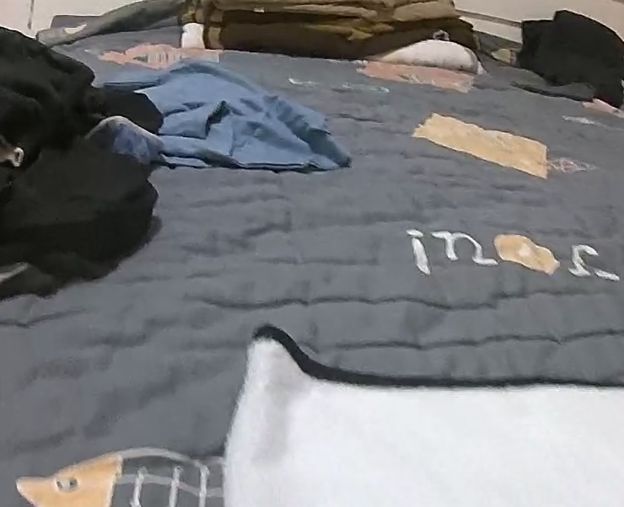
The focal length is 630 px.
how far away is the spot at x=371, y=189 from the spot at x=611, y=338
(in cm) Reply in plain English. Somewhere around 27.8 cm.
Taking 16 cm as the threshold, is the spot at x=399, y=334 beyond it from the camera? (yes/no) yes
Can you estimate how far the spot at x=58, y=38 is from the spot at x=366, y=265 (cm)? Reply in plain English. Straight line: 129.9 cm.
Which is closer: the spot at x=366, y=265, the spot at x=79, y=2? Reply in plain English. The spot at x=366, y=265 is nearer the lens.
depth from camera for the spot at x=611, y=338
(in cm) Reply in plain English. Roughly 42.1 cm from the viewpoint.
How far into the scene is the spot at x=58, y=38, counting from the camera (cm)? Reply in plain English. That's 142.7 cm.
Depth-wise, which is further back, the spot at x=371, y=189 or the spot at x=548, y=299? Reply in plain English. My answer is the spot at x=371, y=189.
Estimate the true distance between the spot at x=399, y=334 and the spot at x=548, y=299. (in cm) Reply in plain English. Roughly 14.3 cm in a straight line.
